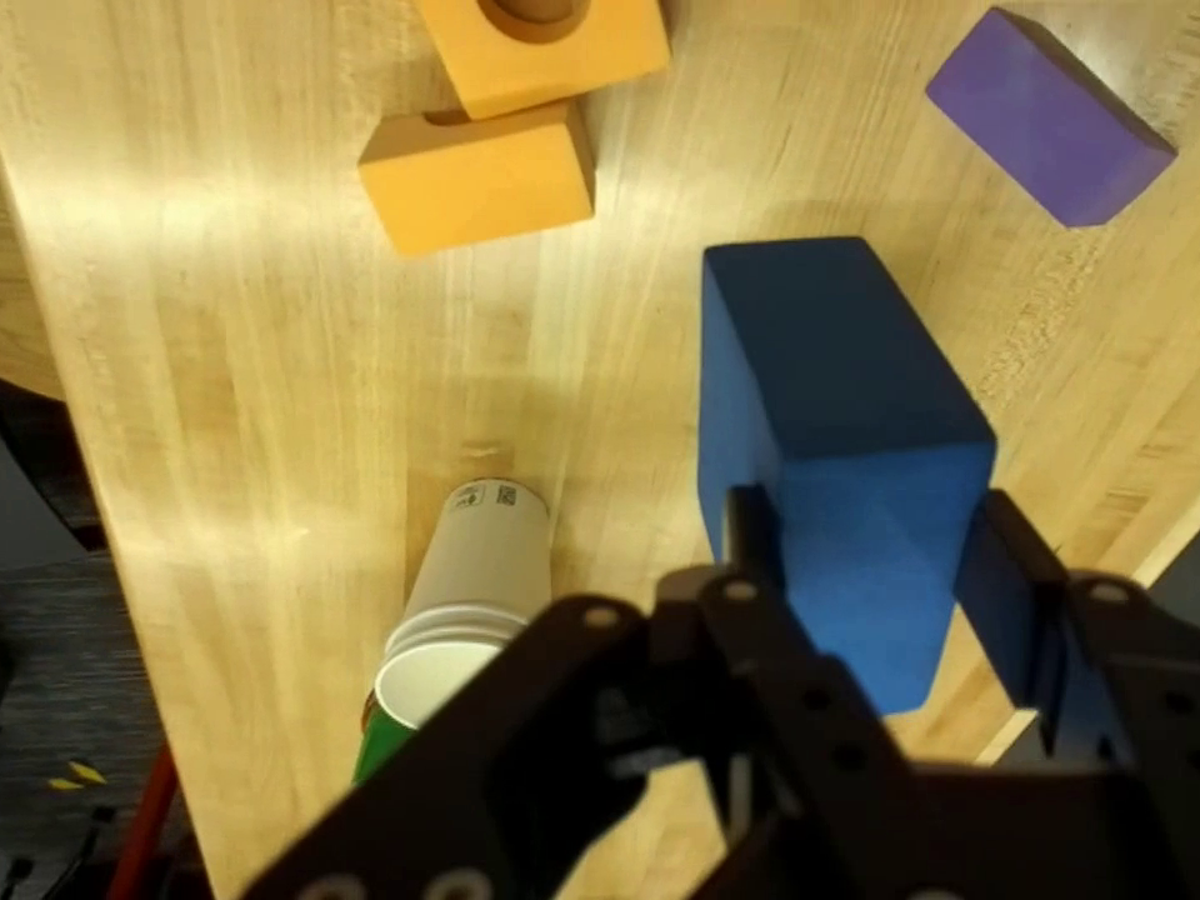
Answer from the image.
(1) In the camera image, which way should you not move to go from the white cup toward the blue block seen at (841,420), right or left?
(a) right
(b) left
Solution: b
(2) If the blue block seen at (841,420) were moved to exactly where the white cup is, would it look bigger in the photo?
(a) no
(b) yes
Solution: a
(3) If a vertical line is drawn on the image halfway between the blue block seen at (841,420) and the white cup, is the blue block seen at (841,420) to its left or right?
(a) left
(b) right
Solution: b
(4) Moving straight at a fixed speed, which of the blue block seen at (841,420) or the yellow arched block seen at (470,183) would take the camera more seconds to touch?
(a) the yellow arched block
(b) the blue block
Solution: a
